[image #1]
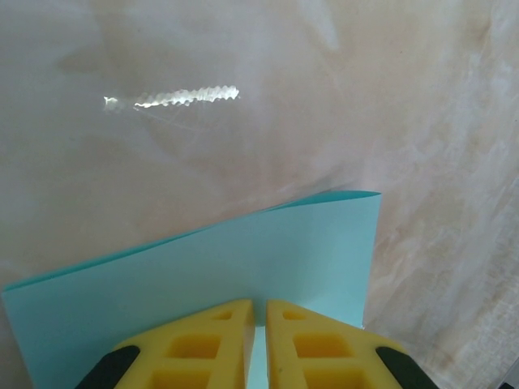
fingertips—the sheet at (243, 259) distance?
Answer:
around 0.021 m
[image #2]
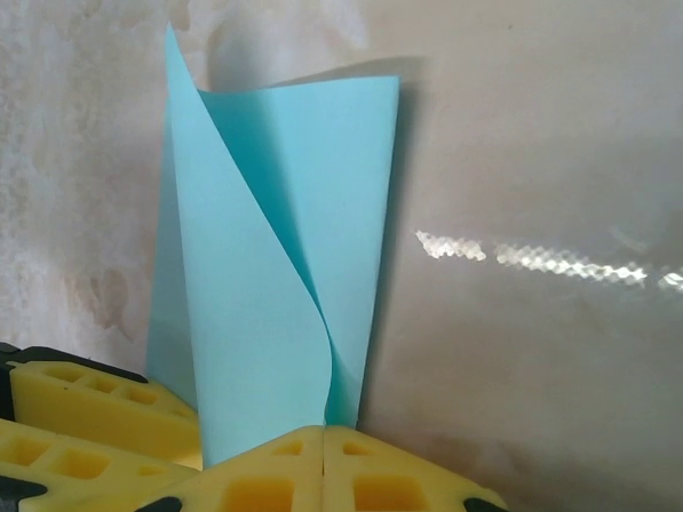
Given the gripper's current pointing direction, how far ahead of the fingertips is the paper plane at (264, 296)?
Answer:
around 0.019 m
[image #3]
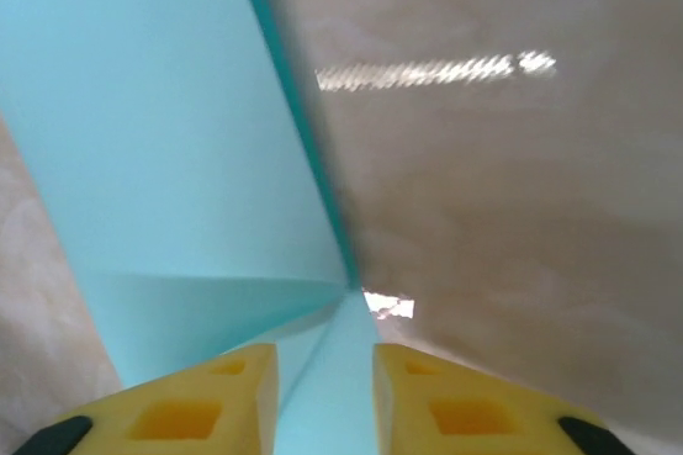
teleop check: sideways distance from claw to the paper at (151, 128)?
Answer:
left: 0.042 m
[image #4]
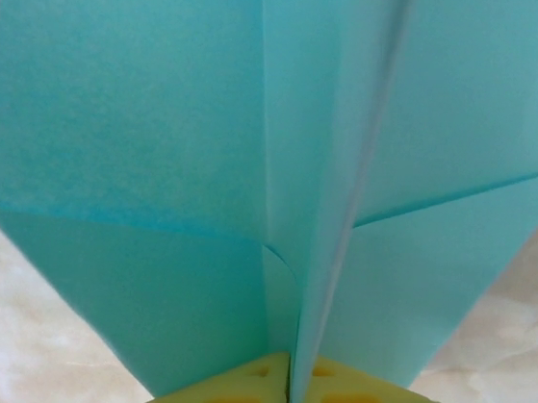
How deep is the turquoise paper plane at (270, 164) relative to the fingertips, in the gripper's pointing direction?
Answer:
around 0.011 m
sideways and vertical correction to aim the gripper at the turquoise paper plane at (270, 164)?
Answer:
left: 0.005 m; up: 0.049 m
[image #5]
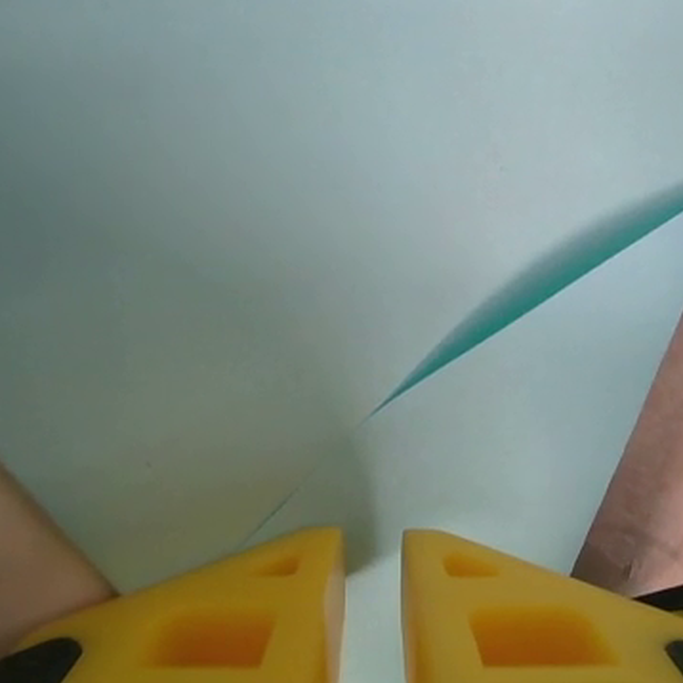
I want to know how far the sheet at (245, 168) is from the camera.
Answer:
around 0.071 m
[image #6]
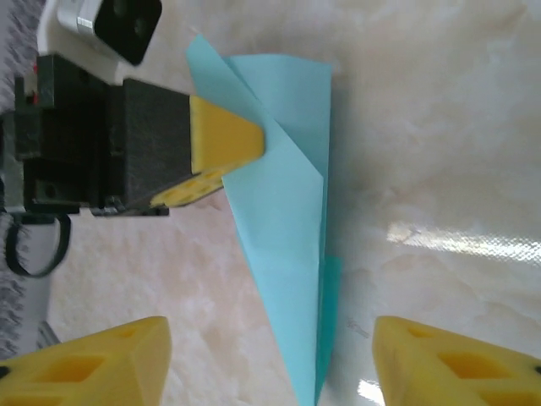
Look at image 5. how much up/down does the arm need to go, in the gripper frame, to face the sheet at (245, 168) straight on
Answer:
up: 0.051 m
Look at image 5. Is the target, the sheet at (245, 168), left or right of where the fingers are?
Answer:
left
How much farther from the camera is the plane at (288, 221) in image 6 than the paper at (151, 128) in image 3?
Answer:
0.039 m
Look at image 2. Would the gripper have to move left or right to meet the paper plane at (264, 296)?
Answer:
left
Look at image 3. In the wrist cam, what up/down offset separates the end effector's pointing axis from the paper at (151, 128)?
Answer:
up: 0.033 m
